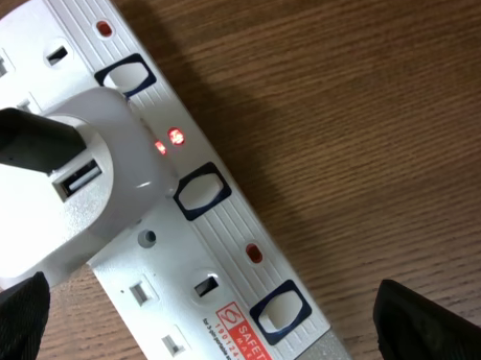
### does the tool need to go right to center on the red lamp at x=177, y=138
No.

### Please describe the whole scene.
A white power strip with switches and small red indicator lights lies diagonally on a brown wood-grain surface. A white plug or adapter with a USB port is plugged into it, and something black sticks out of the adapter. Dark gripper tips show at the bottom left and right edges.

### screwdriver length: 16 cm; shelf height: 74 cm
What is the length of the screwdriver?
16 cm

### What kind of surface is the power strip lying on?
It is lying on a brown surface with a wood grain pattern.

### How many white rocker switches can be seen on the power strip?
There are three white rocker switches in view.

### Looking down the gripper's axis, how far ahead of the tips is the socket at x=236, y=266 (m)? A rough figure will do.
~0.03 metres.

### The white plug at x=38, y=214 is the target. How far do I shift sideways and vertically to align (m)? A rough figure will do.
Left: 0.05 metres, up: 0.02 metres.

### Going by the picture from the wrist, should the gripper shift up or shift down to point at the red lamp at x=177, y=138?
Up.

